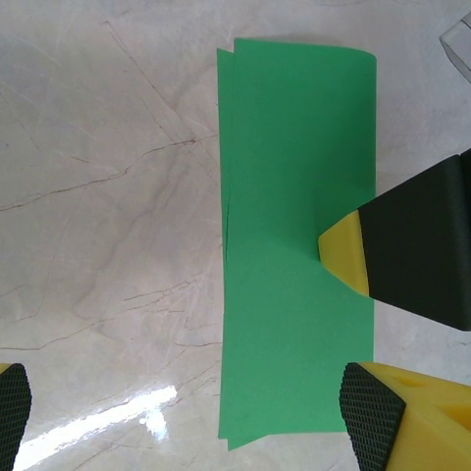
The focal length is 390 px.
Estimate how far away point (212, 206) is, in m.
0.178
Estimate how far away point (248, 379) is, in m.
0.189
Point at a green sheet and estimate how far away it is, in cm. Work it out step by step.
Pixel: (298, 102)
Endpoints: (296, 44), (296, 432)
Apparent size = 432 - 44 = 388 px
Real size ≈ 21.0 cm
Depth = focal length * real size / apparent size = 390 * 21.0 / 388 = 21.1 cm
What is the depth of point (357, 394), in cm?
8.5
